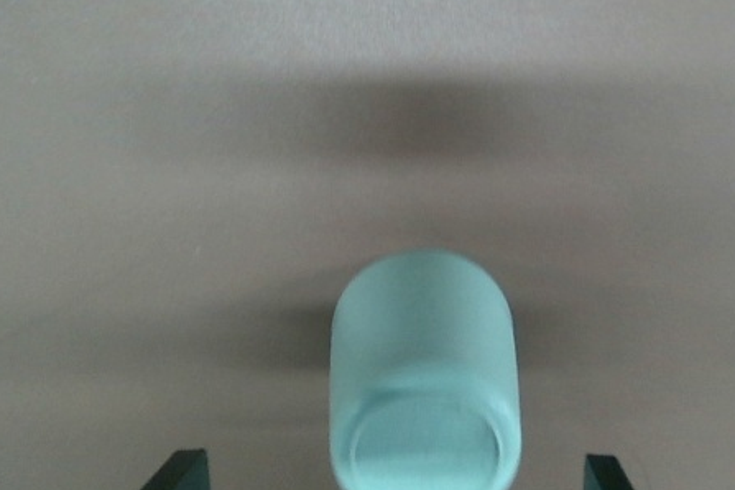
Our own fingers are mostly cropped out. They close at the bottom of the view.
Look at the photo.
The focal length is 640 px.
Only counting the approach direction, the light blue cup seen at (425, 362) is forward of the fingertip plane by 1 inch.
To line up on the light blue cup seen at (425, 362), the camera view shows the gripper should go up.
